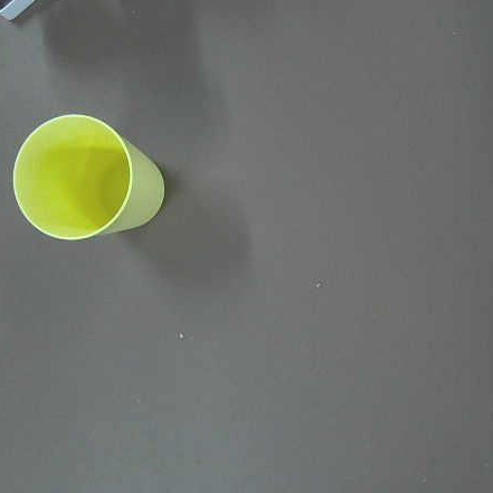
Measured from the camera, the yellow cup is 368 mm away.
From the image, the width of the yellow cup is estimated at 83 mm.
